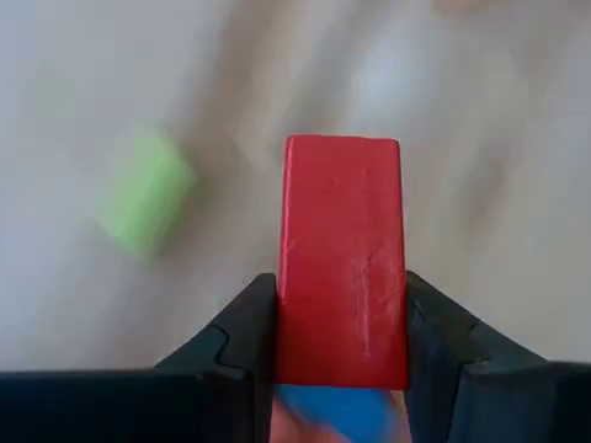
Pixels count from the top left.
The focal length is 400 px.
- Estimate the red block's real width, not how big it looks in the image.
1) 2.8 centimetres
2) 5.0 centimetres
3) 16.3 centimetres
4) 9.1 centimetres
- 1
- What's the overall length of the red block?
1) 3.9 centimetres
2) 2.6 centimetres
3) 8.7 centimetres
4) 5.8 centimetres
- 4
